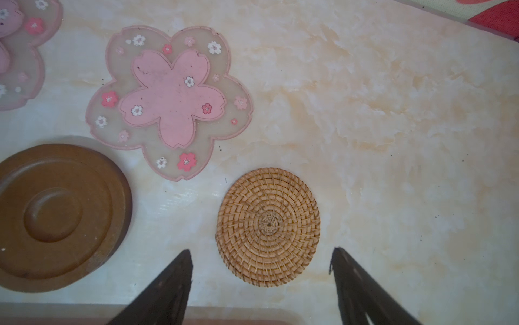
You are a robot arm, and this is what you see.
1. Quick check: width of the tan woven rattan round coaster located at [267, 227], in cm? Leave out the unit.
10.6
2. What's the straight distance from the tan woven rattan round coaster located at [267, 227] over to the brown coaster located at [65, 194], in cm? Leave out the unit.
17.9
